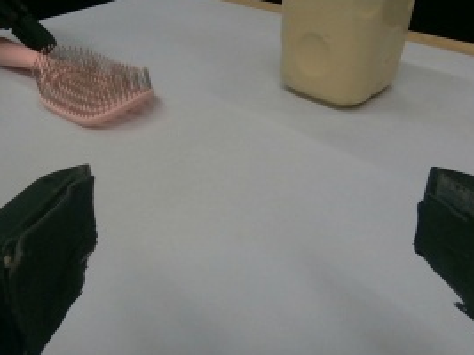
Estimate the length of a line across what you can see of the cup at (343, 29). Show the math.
Actual size ≈ 9.6 cm
Edges: (283, 29), (407, 29)
Size in the image = 407 − 283 = 124 px
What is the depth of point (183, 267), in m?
0.20
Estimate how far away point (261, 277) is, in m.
0.19
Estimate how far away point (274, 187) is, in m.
0.24
